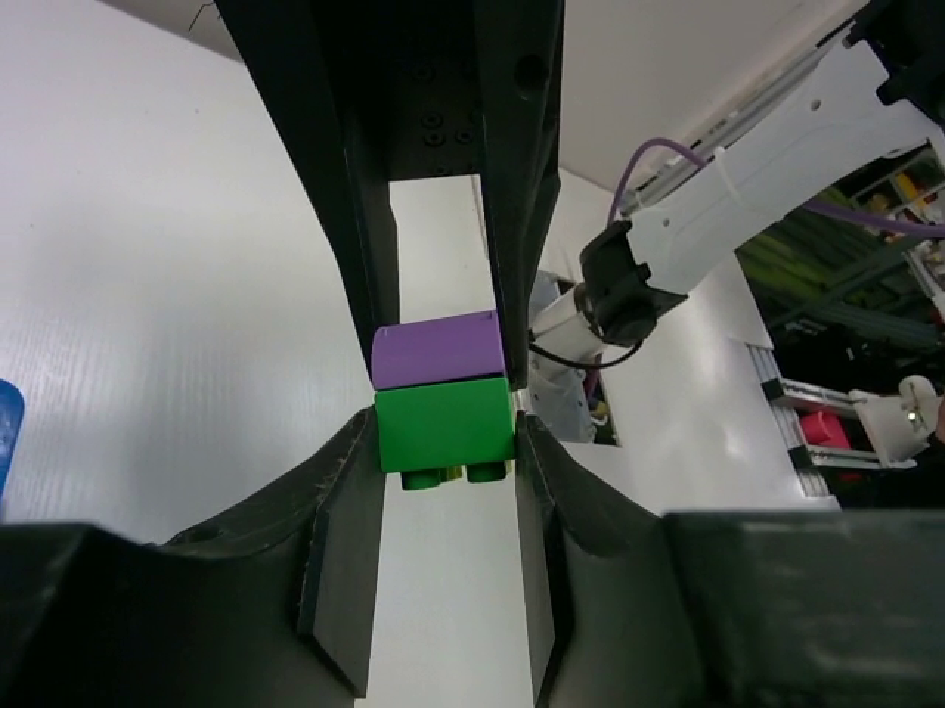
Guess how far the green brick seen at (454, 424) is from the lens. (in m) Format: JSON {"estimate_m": 0.135}
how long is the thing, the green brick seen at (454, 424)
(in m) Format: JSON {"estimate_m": 0.031}
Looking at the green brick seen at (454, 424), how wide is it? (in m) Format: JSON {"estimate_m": 0.019}
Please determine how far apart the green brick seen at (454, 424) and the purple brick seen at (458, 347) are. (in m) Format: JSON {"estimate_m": 0.019}
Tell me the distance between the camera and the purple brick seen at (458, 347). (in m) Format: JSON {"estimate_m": 0.142}
